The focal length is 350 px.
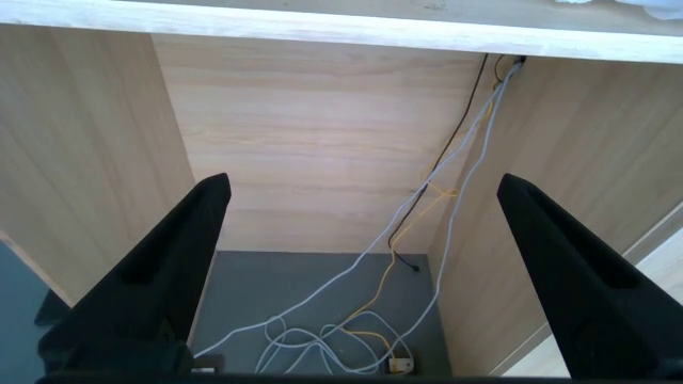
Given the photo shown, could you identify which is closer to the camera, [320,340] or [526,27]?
[526,27]

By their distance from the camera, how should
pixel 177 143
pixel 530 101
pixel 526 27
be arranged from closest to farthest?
pixel 526 27 → pixel 530 101 → pixel 177 143

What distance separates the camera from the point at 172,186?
0.822 metres

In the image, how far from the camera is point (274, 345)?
102.2 centimetres

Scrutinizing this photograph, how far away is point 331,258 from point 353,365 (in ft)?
1.116

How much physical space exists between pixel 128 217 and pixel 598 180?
30.96 inches

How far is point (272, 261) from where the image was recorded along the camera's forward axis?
3.867 feet

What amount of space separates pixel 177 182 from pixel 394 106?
547mm

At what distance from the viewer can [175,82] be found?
760mm

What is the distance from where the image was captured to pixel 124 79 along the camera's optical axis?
610mm

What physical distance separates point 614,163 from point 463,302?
0.555m

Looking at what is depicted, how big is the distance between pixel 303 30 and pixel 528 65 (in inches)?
24.73

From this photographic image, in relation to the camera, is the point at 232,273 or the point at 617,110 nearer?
the point at 617,110

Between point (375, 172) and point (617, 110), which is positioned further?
point (375, 172)

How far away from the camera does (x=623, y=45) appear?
234 millimetres

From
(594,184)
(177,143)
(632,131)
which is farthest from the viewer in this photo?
(177,143)

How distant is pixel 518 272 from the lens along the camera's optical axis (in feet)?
2.350

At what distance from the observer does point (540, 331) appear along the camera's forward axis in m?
0.644

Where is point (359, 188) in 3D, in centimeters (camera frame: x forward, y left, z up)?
(100.9, -4.7, 3.6)

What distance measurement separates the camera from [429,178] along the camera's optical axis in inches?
38.68

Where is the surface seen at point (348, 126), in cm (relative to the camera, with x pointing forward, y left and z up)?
(86.2, -1.4, 18.1)

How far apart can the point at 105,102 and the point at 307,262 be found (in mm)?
768

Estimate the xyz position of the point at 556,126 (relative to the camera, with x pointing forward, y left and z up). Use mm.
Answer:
(612, -370, 130)
